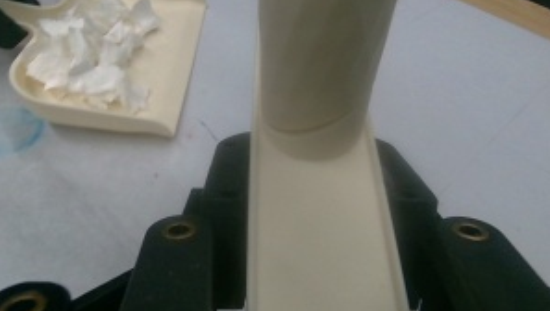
Of pixel (x=278, y=297) and pixel (x=182, y=124), the more remote from the camera is pixel (x=182, y=124).
Pixel (x=36, y=263) is at a depth of 20.0 centimeters.
Looking through the camera, pixel (x=106, y=186) is about 23.2 centimeters away.
Seen from the camera, pixel (x=410, y=63) lies at a depth of 32.0 centimeters.
Pixel (x=386, y=224) is at a depth of 7.7 centimeters.
distance from pixel (x=386, y=224) to pixel (x=182, y=124) is roughly 21.0 centimeters
Seen from the camera, pixel (x=406, y=93) lies at a depth of 29.7 centimeters.
